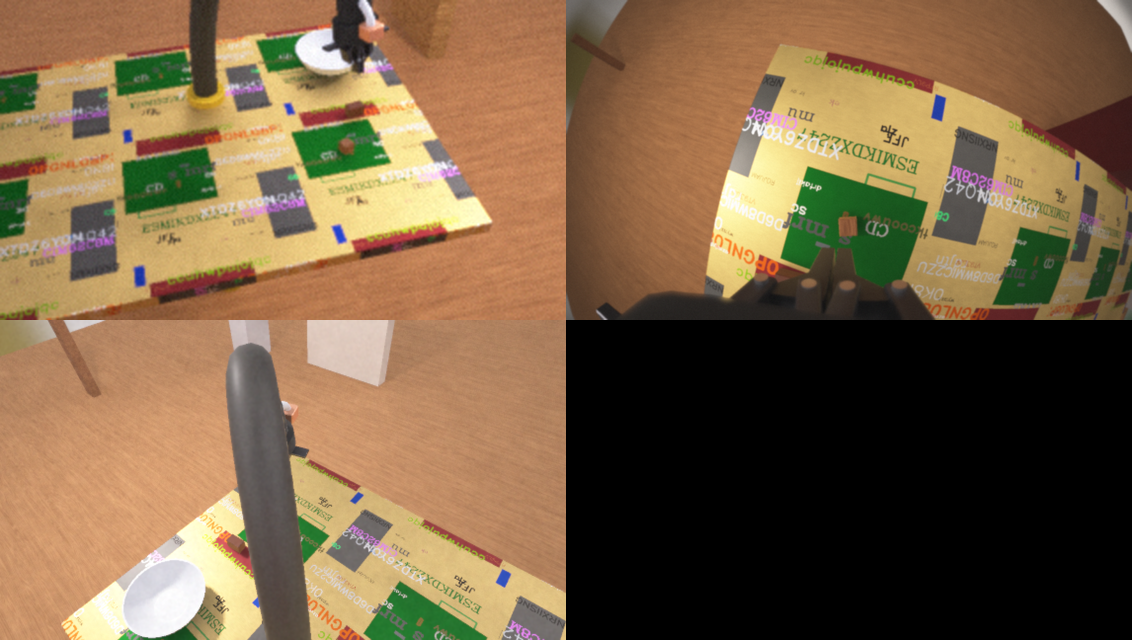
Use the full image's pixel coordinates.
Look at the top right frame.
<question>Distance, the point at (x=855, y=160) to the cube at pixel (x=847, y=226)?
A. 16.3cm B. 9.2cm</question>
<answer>B. 9.2cm</answer>
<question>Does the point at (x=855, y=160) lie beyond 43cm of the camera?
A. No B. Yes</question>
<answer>A. No</answer>
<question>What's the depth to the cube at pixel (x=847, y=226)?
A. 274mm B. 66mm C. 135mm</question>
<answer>A. 274mm</answer>
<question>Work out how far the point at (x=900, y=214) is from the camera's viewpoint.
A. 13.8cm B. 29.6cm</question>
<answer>B. 29.6cm</answer>
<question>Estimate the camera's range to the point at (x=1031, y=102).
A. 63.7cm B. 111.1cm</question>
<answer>B. 111.1cm</answer>
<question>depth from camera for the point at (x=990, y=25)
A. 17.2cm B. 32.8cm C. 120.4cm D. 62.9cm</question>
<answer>C. 120.4cm</answer>
